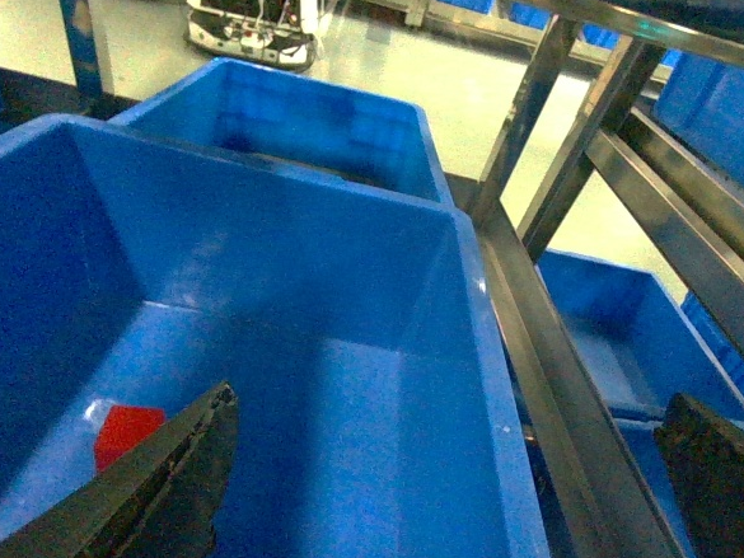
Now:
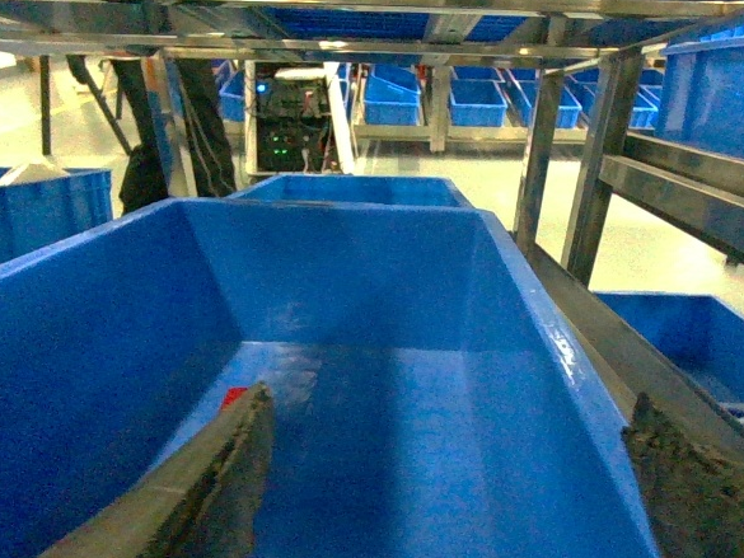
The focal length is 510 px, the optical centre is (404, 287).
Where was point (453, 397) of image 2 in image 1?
[380, 421]
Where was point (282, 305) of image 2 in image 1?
[197, 270]
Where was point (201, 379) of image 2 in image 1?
[83, 357]
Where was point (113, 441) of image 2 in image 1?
out of view
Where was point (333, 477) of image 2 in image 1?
[228, 534]
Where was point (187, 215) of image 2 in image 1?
[78, 146]
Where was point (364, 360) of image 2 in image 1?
[287, 351]
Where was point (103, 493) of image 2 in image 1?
out of view
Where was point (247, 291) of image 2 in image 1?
[154, 248]
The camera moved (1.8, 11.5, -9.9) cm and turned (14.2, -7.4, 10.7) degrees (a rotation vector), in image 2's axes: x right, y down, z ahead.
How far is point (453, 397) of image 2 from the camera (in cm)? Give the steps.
Same point in image 1: (380, 421)
Lens distortion: small
Corrected for the turn = (380, 421) rotated by (-14.2, 7.4, -10.7) degrees = (488, 565)
Shift in y = 565 - 397 = 168 px
Pixels from centre = 565 - 287 = 278 px
Depth = (focal length * move down - pixels from centre * move ahead) / shift = (510 * 11.5 - 278 * (-9.9)) / 168 = (5865 - (-2752.2)) / 168 = 8617.2 / 168 = 51.3 cm
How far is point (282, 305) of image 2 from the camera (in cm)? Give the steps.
Same point in image 1: (197, 270)
Lens distortion: small
Corrected for the turn = (197, 270) rotated by (-14.2, 7.4, -10.7) degrees = (277, 428)
Shift in y = 428 - 305 = 123 px
Pixels from centre = 428 - 287 = 141 px
Depth = (focal length * move down - pixels from centre * move ahead) / shift = (510 * 11.5 - 141 * (-9.9)) / 123 = (5865 - (-1395.9)) / 123 = 7260.9 / 123 = 59.0 cm
